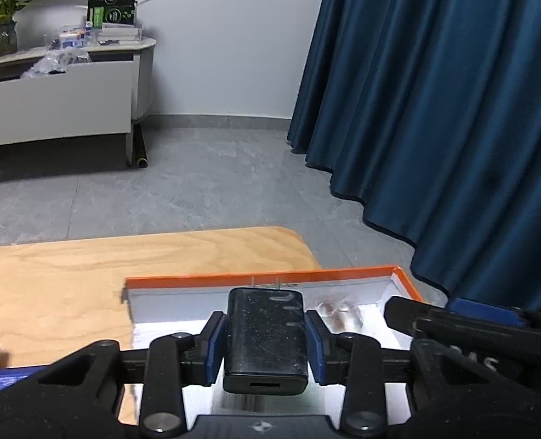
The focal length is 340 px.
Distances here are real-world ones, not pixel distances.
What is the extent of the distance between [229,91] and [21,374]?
1.524 meters

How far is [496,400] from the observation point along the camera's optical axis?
0.054 metres

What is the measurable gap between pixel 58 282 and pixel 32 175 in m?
1.050

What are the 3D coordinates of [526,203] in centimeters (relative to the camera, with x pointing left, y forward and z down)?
(-59.1, 63.1, -4.9)

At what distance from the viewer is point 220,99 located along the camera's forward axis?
1.527 meters

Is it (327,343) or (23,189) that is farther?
(23,189)

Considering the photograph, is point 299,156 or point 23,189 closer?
point 23,189

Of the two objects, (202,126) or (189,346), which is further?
(202,126)

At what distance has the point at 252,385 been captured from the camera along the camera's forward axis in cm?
12.4

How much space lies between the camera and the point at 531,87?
0.600m

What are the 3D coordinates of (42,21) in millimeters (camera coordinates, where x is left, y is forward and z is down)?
(906, 986, -827)

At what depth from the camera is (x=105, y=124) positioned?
94.5cm

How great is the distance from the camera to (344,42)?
3.824 ft

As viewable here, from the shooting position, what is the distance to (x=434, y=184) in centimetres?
95.8

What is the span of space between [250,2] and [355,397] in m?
1.539

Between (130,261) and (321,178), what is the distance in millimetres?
1160

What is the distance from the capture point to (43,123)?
849 millimetres

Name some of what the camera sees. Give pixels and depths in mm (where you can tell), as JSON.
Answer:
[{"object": "box", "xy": [358, 272], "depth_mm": 275}, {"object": "floor", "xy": [173, 189], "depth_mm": 1105}, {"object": "curtain", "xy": [472, 88], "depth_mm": 790}, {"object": "potted plant", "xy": [4, 15]}, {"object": "charger", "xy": [266, 341], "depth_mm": 131}, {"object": "light wooden table", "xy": [59, 272], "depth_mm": 262}]
